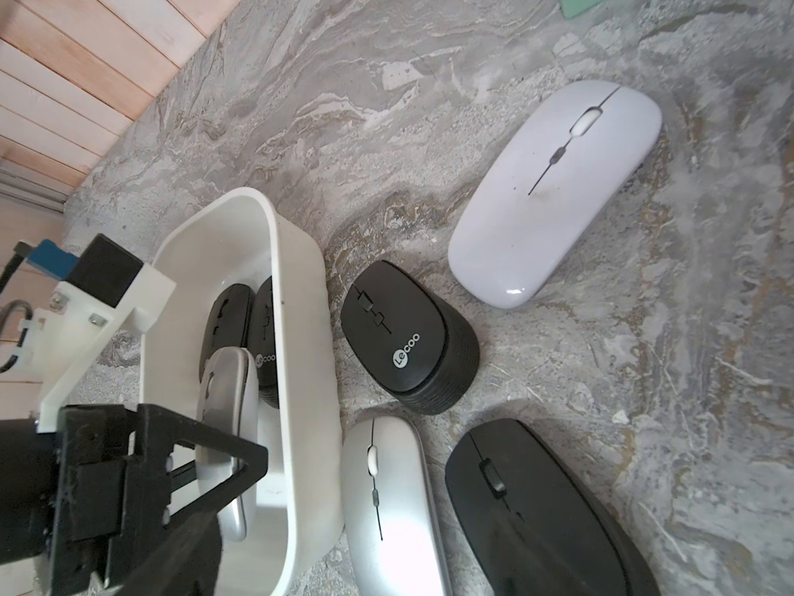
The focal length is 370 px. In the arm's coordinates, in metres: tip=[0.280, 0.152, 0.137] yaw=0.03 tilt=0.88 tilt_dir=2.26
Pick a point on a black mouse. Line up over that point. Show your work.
Black mouse: pixel (411, 337)
Spot straight below the gripper: (486, 472)
Gap right in the image ≈ -0.034 m
Gap up in the image ≈ 0.064 m
Image right, in the arm's axes = (cos(yaw), sin(yaw)) = (cos(0.03), sin(0.03)) = (1.000, 0.030)
Image up, in the arm's axes = (-sin(yaw), cos(yaw)) = (-0.030, 1.000)
Move = gap right × image right + gap up × image up = -0.034 × (1.000, 0.030) + 0.064 × (-0.030, 1.000) = (-0.036, 0.063) m
Goal = tip + move = (0.280, 0.152) + (-0.036, 0.063) = (0.244, 0.215) m
Length of the move = √((-0.036)² + 0.063²) = 0.073 m
Lined up to begin with (within 0.02 m)? 0.073 ≥ 0.02, so no
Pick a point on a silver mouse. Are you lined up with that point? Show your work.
Silver mouse: pixel (389, 508)
Spot straight below the gripper: (486, 472)
Gap right in the image ≈ -0.054 m
Gap up in the image ≈ -0.023 m
Image right, in the arm's axes = (cos(yaw), sin(yaw)) = (cos(0.03), sin(0.03)) = (1.000, 0.030)
Image up, in the arm's axes = (-sin(yaw), cos(yaw)) = (-0.030, 1.000)
Move = gap right × image right + gap up × image up = -0.054 × (1.000, 0.030) + (-0.023) × (-0.030, 1.000) = (-0.053, -0.025) m
Goal = tip + move = (0.280, 0.152) + (-0.053, -0.025) = (0.227, 0.127) m
Length of the move = √((-0.053)² + (-0.025)²) = 0.059 m
Lined up (within 0.02 m)? 0.059 ≥ 0.02, so no
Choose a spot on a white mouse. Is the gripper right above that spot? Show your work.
White mouse: pixel (586, 140)
Spot straight below the gripper: (486, 472)
Gap right in the image ≈ 0.055 m
Gap up in the image ≈ 0.143 m
Image right, in the arm's axes = (cos(yaw), sin(yaw)) = (cos(0.03), sin(0.03)) = (1.000, 0.030)
Image up, in the arm's axes = (-sin(yaw), cos(yaw)) = (-0.030, 1.000)
Move = gap right × image right + gap up × image up = 0.055 × (1.000, 0.030) + 0.143 × (-0.030, 1.000) = (0.051, 0.145) m
Goal = tip + move = (0.280, 0.152) + (0.051, 0.145) = (0.331, 0.297) m
Length of the move = √(0.051² + 0.145²) = 0.154 m
Lined up (within 0.02 m)? 0.154 ≥ 0.02, so no
